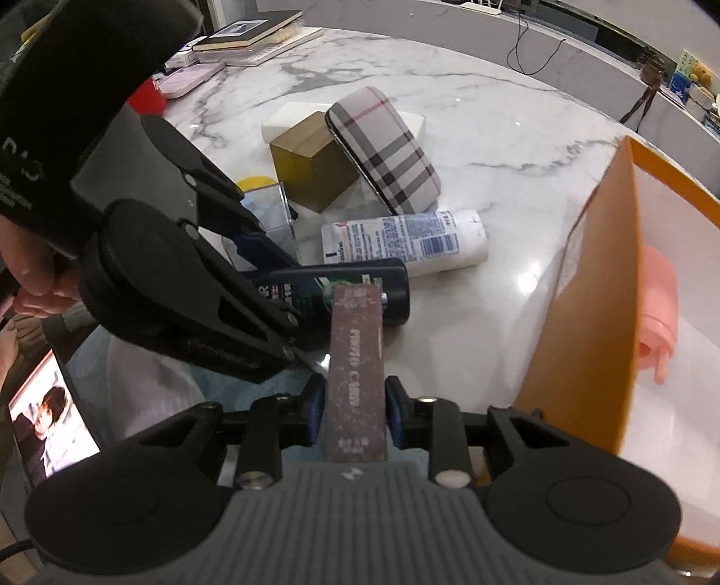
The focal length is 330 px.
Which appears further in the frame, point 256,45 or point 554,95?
point 256,45

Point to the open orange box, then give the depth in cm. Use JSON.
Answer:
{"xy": [585, 293], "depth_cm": 14.1}

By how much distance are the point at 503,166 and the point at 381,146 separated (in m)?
0.148

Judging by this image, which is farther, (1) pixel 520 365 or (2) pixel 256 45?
(2) pixel 256 45

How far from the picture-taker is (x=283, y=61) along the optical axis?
458 mm

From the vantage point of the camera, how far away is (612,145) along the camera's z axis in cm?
32.5

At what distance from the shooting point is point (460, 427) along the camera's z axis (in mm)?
82

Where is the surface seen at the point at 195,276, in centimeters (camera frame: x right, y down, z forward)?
(-5.0, -0.8, 9.7)

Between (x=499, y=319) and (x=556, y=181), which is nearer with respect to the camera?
(x=499, y=319)

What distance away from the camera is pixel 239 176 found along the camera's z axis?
29.7cm

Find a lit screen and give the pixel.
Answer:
(50, 419)

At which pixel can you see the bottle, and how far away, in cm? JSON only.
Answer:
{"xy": [392, 293], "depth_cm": 18.3}

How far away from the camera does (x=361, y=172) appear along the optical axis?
0.740 feet

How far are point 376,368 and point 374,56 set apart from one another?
535 mm

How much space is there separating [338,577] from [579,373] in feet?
0.389

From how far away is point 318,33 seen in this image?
0.522 meters

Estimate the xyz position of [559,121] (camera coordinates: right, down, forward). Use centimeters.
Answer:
(27.5, -24.4, 34.4)

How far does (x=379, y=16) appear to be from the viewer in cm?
138.4

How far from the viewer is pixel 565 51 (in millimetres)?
974

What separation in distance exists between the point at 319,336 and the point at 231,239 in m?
0.078
